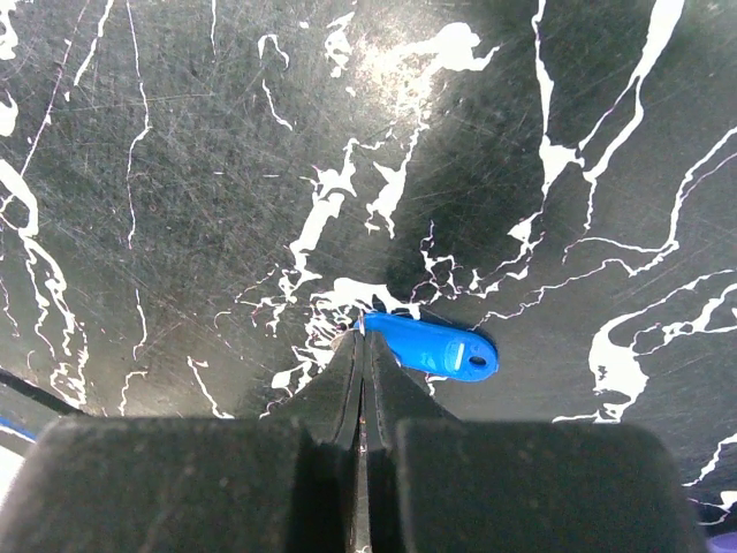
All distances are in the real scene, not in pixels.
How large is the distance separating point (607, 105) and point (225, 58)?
0.091m

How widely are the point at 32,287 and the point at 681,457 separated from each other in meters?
0.276

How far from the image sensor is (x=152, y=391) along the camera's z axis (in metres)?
0.237

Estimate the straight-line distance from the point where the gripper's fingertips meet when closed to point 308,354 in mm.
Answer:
37

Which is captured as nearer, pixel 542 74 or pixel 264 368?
pixel 542 74

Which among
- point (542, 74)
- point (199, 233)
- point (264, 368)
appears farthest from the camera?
point (264, 368)

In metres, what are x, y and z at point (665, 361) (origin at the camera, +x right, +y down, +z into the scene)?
(0.085, 0.023, 0.129)

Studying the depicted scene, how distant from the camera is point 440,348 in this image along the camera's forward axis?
0.144 metres

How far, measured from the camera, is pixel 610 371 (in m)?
0.137

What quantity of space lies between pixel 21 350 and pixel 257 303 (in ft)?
0.607

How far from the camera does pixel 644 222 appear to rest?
107mm

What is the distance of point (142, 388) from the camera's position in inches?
9.44

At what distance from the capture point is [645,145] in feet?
0.318

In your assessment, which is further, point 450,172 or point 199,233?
point 199,233

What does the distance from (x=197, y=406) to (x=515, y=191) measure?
0.637 ft

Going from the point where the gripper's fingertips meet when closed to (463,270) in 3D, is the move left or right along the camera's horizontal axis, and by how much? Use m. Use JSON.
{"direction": "right", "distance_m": 0.029}

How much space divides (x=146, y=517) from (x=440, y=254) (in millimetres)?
109

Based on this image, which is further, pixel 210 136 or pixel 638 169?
pixel 210 136

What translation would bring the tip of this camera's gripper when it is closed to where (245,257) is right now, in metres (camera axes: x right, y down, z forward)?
(-0.041, -0.028, 0.006)

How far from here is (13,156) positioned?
6.29 inches

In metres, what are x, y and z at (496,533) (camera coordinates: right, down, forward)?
(0.008, 0.016, 0.028)

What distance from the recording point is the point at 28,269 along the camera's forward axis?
202 mm

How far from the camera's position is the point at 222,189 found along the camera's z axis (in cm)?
14.0

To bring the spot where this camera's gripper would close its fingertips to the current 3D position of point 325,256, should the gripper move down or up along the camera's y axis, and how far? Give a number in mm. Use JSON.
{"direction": "up", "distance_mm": 28}

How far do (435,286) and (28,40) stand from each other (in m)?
0.138

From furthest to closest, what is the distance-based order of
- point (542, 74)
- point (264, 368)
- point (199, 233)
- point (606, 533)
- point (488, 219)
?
point (264, 368) → point (199, 233) → point (488, 219) → point (542, 74) → point (606, 533)

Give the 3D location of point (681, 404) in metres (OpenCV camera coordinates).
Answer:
(0.096, 0.038, 0.137)
